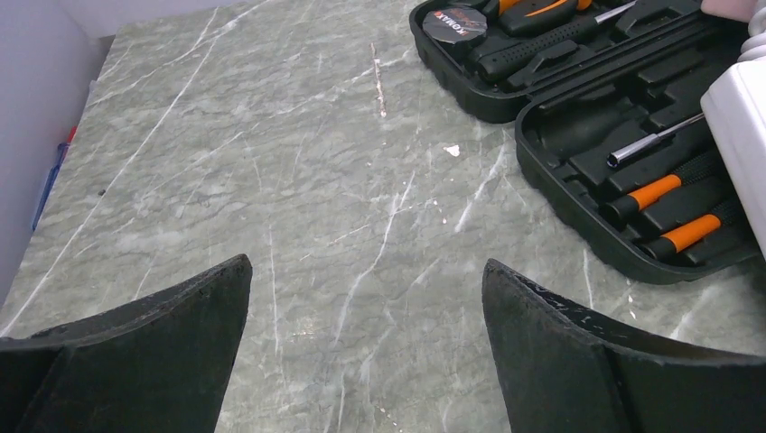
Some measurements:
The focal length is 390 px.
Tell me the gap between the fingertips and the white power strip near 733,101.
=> Around 0.214 metres.
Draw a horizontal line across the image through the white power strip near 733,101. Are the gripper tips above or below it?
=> Below.
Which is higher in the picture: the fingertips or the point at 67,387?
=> The fingertips.
